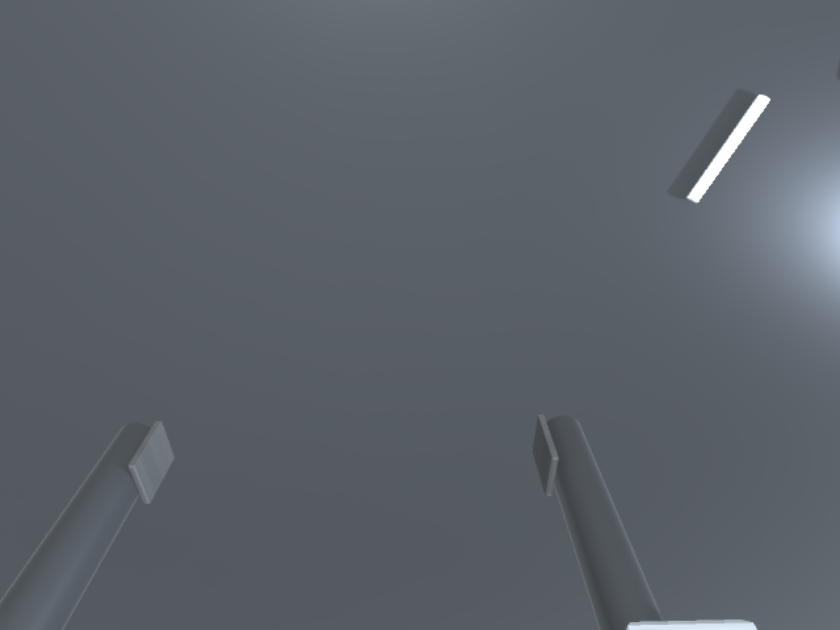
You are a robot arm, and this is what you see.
gripper approach offset of the driver bit: 0.098 metres
jaw tips to the point at (693, 288) forward along the approach axis: 0.097 metres
side offset from the gripper to the driver bit: 0.132 metres to the right
remaining stroke from fingertips to the point at (5, 327): 0.063 metres
